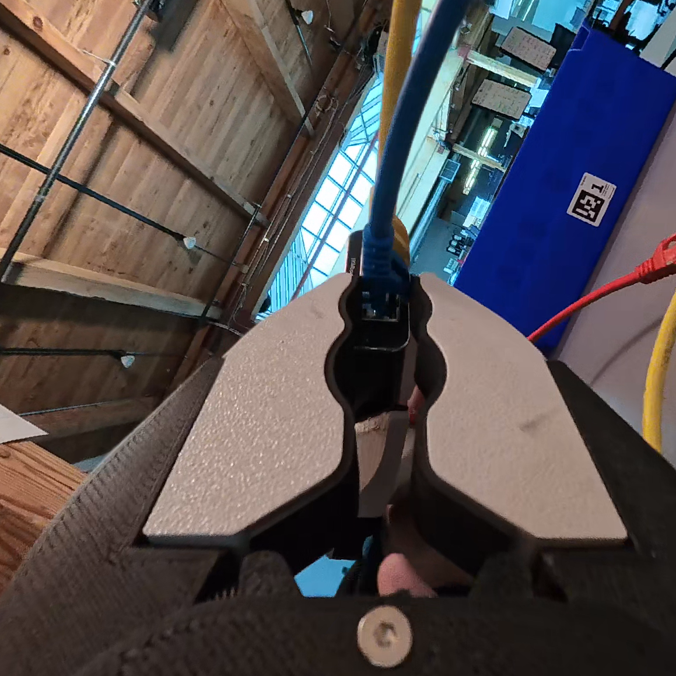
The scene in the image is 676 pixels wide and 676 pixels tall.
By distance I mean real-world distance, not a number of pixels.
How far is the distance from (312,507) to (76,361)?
4825 millimetres

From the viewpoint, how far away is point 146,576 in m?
0.064

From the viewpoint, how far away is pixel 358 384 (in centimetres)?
15.2

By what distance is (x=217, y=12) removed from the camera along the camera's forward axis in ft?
12.207

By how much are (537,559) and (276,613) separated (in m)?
0.034

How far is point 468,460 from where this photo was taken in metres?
0.074

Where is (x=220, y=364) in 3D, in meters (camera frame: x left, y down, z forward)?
(0.022, 0.005, 0.097)

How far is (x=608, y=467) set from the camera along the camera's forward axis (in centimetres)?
7.0

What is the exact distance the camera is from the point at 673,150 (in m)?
0.323

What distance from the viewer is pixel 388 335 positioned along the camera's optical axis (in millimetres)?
135

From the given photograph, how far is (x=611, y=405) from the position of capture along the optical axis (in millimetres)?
239

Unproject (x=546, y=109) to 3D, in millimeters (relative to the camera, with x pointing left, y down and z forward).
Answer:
(-184, -198, 378)

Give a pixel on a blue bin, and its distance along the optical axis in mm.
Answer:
(571, 185), 380 mm

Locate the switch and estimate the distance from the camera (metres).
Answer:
(374, 333), 0.135 metres
